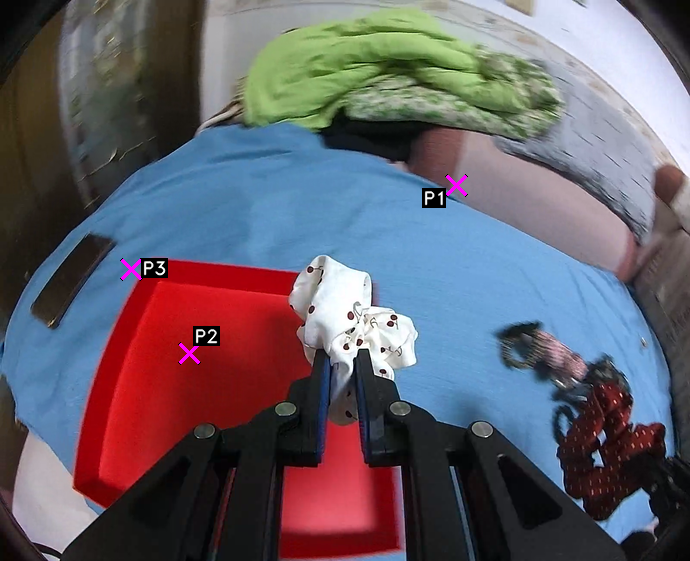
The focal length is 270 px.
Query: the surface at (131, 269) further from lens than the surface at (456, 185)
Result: Nope.
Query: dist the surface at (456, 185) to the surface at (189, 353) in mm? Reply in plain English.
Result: It's about 615 mm.
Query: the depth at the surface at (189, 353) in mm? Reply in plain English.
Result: 193 mm or so.
